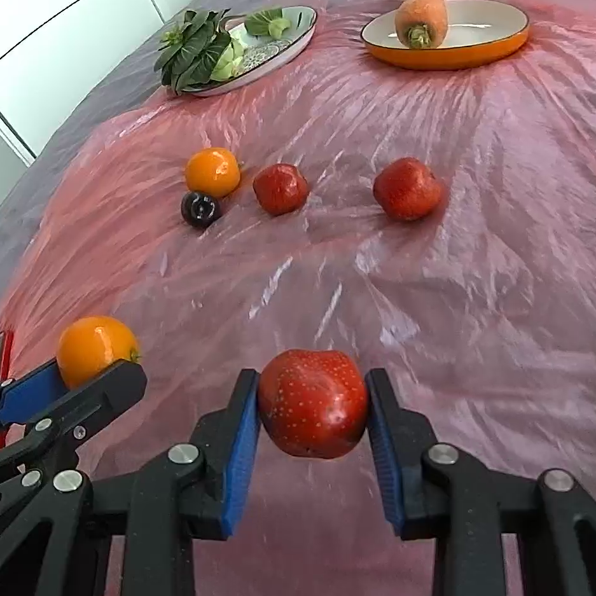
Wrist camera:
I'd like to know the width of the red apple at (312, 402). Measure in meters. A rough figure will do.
0.03 m
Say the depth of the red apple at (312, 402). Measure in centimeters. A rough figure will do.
10 cm
